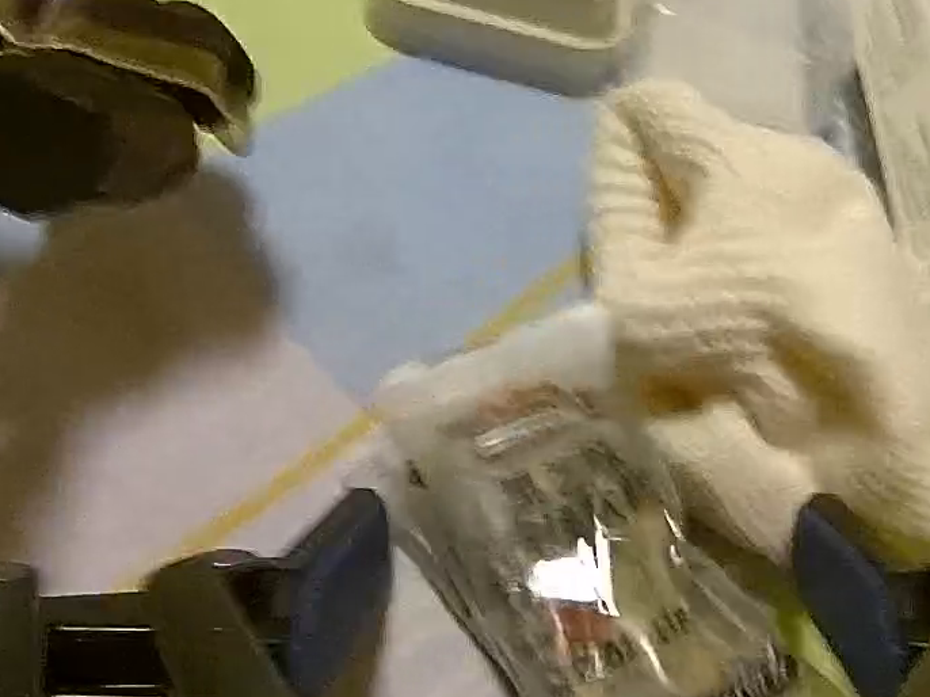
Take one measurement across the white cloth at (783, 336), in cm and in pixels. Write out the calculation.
Physical size ~ 5.2 cm
Opposite edges: (644, 406), (914, 271)
Size in the image = sqrt((914 - 644)**2 + (406 - 271)**2) = 302 px
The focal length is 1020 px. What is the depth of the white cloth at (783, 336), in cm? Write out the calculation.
Depth = focal length * physical size / size in the image = 1020 * 5.2 / 302 = 17.6 cm
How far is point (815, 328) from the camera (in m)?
0.156
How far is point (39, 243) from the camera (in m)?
0.183
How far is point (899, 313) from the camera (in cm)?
16.0
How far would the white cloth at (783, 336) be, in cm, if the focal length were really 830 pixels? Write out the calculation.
Depth = focal length * physical size / size in the image = 830 * 5.2 / 302 = 14.3 cm
